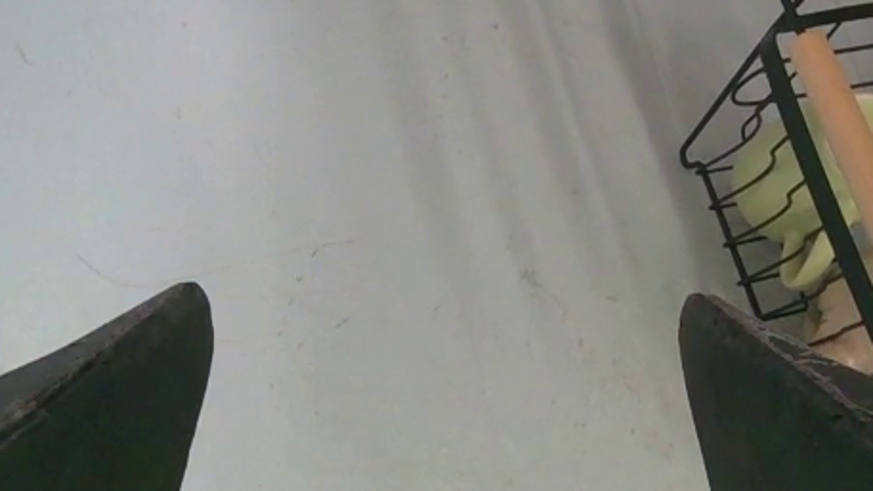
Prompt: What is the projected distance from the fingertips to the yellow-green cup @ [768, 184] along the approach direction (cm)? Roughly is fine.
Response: Estimated 26 centimeters.

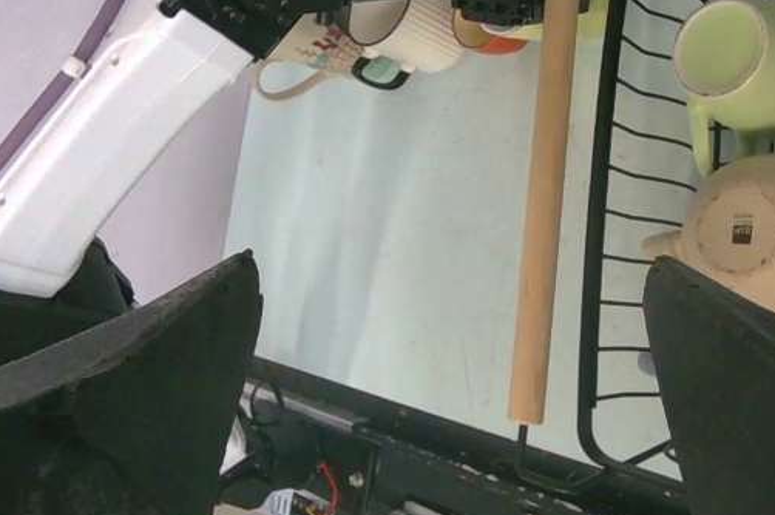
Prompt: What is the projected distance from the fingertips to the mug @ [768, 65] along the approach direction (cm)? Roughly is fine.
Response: Estimated 19 centimeters.

